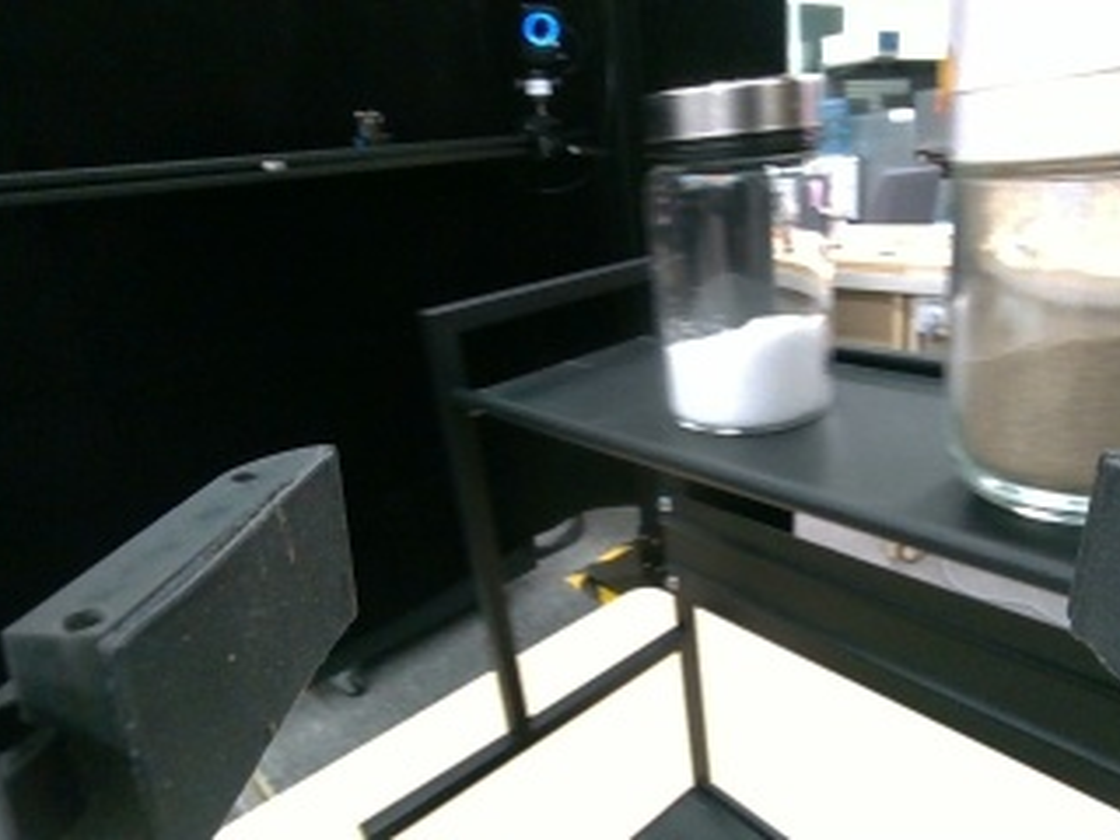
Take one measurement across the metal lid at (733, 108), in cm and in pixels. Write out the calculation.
Actual size ~ 5.2 cm
Endpoints: (650, 116), (821, 100)
Size in pixels = sqrt((821 - 650)**2 + (116 - 100)**2) = 172 px
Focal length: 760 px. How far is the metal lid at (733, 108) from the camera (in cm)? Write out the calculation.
Depth = focal length * actual size / size in pixels = 760 * 5.2 / 172 = 23.0 cm
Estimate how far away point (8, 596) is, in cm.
104.7
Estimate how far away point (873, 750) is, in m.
0.511
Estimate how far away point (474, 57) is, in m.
1.335
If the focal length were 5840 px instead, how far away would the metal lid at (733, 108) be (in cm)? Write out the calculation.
Depth = focal length * actual size / size in pixels = 5840 * 5.2 / 172 = 176.6 cm
